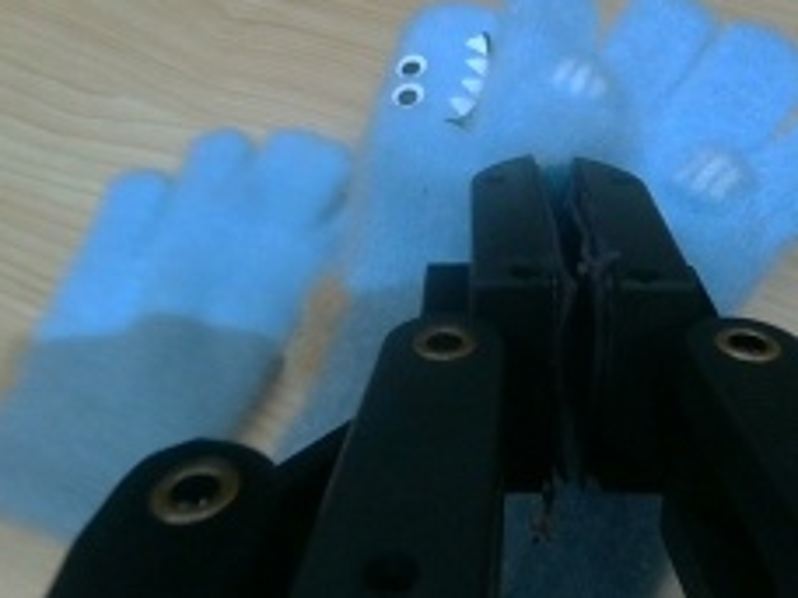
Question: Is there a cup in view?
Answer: No, there isn't

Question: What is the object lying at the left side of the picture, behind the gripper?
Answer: A blue and grey glove

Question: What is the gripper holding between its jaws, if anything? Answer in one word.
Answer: Nothing

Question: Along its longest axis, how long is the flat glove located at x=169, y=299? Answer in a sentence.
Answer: The longest visible dimension of the flat glove located at x=169, y=299 is 12.7 cm.

